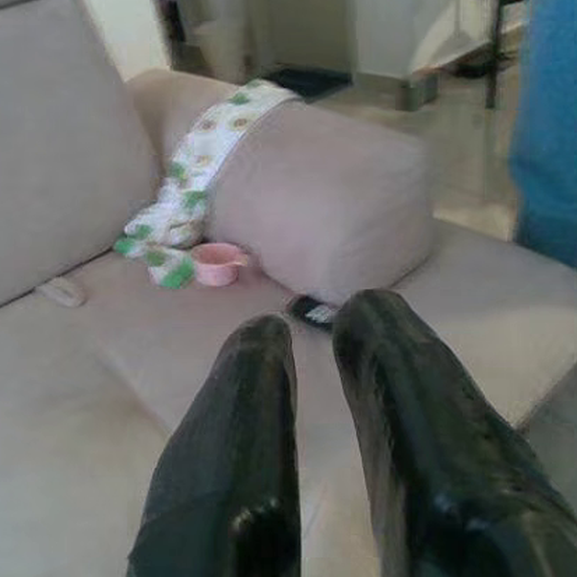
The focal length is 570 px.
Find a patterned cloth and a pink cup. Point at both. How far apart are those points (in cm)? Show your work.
Patterned cloth: pixel (169, 225), depth ≈ 94.1 cm
Pink cup: pixel (220, 260), depth ≈ 87.4 cm
Offset across the image ≈ 10.7 cm
Depth offset = 94.1 − 87.4 = 6.7 cm
Distance = √(offset across the image² + depth offset²) = √(10.7² + 6.7²) = 12.6 cm
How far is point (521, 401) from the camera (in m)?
0.717
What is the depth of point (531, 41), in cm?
83.1
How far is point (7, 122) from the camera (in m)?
0.869
